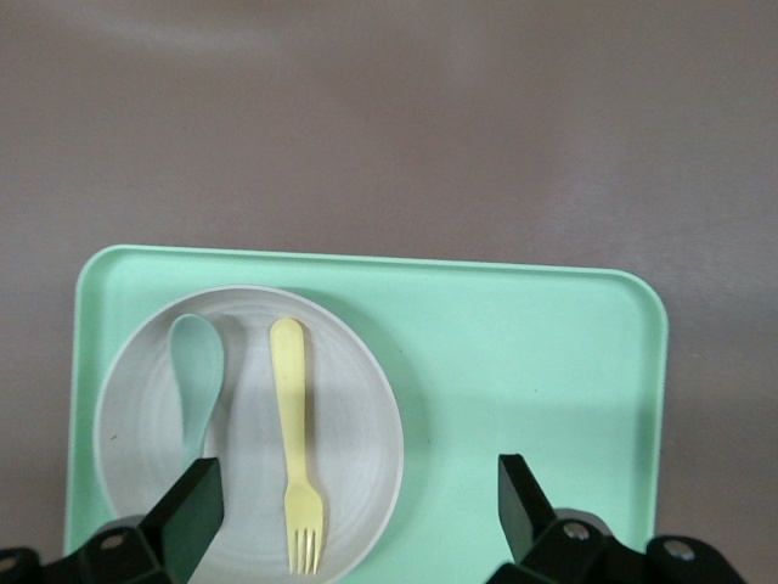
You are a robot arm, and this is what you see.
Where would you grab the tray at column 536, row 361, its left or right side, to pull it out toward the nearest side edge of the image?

right

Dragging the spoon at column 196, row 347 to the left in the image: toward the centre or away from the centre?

away from the centre

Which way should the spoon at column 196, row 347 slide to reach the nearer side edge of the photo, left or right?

left

